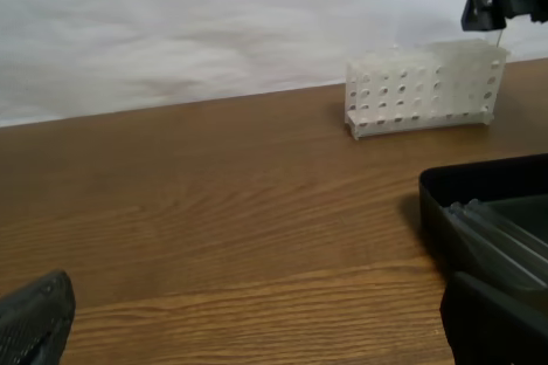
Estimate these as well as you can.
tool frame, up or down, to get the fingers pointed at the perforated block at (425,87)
down
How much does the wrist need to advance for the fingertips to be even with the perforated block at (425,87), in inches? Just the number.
14.8
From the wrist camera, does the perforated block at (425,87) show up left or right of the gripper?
right
